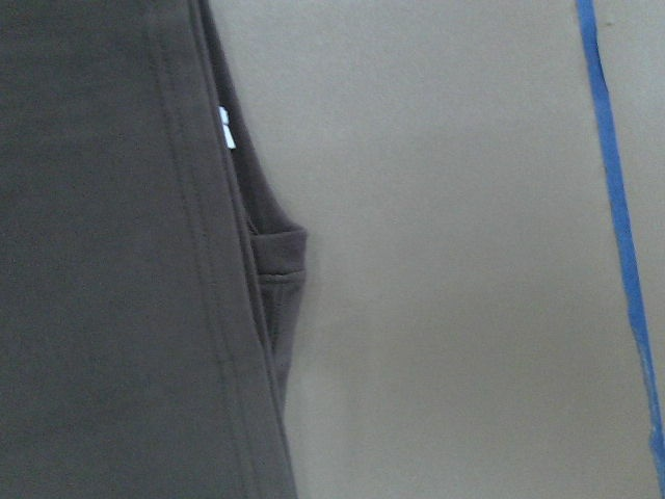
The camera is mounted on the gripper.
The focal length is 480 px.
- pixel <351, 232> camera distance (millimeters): 227
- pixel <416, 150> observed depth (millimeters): 233
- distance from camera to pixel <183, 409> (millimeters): 212
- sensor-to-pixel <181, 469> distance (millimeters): 211
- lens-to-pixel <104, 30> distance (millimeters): 206
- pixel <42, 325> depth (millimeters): 203
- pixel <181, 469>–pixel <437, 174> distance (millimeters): 180
